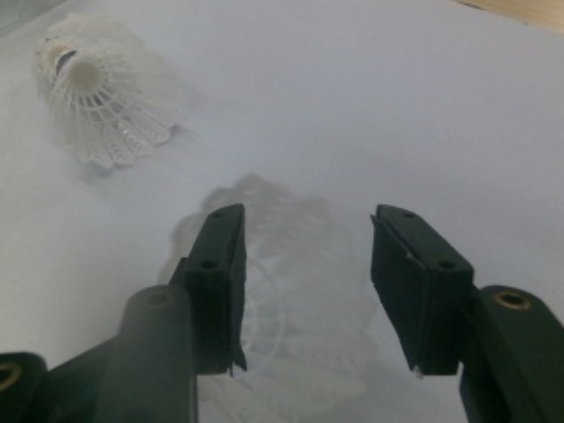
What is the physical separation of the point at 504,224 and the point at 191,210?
5.86 inches

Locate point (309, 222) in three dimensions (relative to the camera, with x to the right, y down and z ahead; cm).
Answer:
(1.3, 0.5, 18.2)

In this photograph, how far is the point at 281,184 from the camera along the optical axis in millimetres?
196

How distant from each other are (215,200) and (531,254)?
5.78 inches

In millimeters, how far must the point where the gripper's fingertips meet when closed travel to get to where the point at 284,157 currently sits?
100

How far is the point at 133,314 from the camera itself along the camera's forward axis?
0.216ft

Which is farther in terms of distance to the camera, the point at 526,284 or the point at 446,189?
the point at 446,189

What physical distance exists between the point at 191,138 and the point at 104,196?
0.056 meters

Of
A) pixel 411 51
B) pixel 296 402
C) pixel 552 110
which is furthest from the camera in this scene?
pixel 411 51

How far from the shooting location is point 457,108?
0.730 ft

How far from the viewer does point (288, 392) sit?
0.142 metres

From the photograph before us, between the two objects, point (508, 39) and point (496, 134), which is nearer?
point (496, 134)

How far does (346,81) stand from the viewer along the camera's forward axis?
0.783ft

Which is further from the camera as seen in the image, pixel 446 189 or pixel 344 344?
pixel 446 189

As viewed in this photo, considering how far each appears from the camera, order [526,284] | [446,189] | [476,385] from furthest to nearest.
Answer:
[446,189], [526,284], [476,385]

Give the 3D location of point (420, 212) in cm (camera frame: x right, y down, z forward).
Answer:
(6.6, 0.0, 18.4)

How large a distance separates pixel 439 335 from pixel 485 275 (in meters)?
0.107

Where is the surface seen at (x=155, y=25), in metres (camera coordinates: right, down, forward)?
(-0.093, -0.137, 0.279)

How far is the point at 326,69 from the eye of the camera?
24.6cm

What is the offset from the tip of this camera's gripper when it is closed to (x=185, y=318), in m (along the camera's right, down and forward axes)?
(-0.023, 0.012, -0.048)

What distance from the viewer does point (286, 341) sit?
15.2cm

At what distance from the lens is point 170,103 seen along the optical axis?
0.755 feet

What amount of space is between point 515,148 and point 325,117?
103 millimetres

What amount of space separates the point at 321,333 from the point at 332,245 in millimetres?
41

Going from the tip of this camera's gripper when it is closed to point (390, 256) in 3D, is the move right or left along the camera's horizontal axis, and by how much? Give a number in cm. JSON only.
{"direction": "right", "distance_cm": 1.8}

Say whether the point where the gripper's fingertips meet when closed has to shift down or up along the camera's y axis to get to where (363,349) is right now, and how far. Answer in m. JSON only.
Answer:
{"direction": "down", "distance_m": 0.048}

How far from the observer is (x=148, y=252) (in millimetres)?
176
